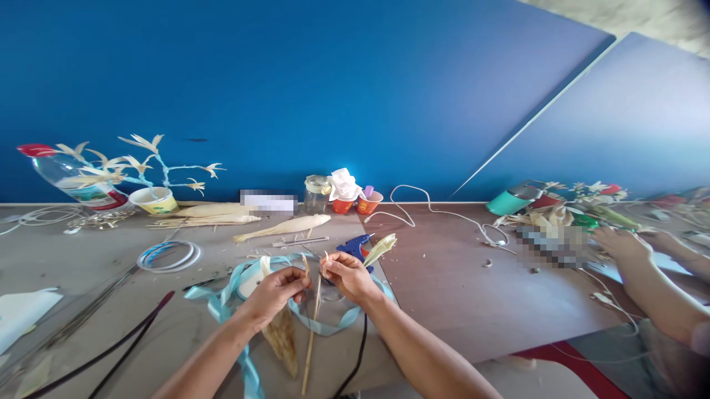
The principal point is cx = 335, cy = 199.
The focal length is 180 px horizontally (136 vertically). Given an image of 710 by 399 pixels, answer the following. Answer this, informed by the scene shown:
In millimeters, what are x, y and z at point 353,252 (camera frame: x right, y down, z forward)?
(44, 167, 421)

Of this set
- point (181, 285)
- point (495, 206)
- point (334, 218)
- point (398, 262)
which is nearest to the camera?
point (181, 285)

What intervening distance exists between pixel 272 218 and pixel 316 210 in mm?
129

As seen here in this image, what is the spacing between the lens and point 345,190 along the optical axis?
1.562 feet

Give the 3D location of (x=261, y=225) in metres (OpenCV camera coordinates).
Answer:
(-0.200, 0.094, 0.481)

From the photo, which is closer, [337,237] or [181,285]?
[181,285]

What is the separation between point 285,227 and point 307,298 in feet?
0.69

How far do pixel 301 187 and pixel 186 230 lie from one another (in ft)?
1.05

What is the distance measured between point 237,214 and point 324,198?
0.807ft

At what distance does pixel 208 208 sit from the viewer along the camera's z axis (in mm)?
473

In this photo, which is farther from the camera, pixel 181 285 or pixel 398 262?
pixel 398 262

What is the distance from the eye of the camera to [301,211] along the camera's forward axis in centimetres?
56.2

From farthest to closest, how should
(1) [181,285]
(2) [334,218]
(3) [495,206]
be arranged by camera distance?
1. (3) [495,206]
2. (2) [334,218]
3. (1) [181,285]

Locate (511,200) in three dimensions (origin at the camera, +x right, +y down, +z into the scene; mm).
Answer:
(633, 4, 636)

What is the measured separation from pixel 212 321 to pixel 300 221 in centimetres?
28.7

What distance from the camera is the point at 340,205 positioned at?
1.747 feet

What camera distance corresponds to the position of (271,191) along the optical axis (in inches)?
21.02

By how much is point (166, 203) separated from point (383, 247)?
557mm

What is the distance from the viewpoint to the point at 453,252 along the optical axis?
19.11 inches

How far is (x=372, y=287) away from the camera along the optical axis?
0.29m

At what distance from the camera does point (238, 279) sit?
33.4cm

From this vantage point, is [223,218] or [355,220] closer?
[223,218]

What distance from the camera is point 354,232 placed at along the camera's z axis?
500 millimetres
